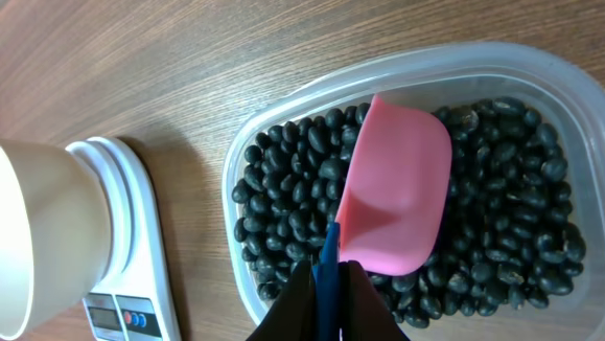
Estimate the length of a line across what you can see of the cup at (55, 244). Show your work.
Real size ≈ 13.4 cm
Endpoints: (55, 148), (55, 314)
Size in pixels = 314 - 148 = 166 px
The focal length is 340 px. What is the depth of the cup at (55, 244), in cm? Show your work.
Distance = focal length * real size / size in pixels = 340 * 13.4 / 166 = 27.4 cm
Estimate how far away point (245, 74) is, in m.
0.26
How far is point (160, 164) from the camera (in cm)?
32.1
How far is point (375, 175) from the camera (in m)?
0.12
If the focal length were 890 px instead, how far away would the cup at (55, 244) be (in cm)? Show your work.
Distance = focal length * real size / size in pixels = 890 * 13.4 / 166 = 71.8 cm
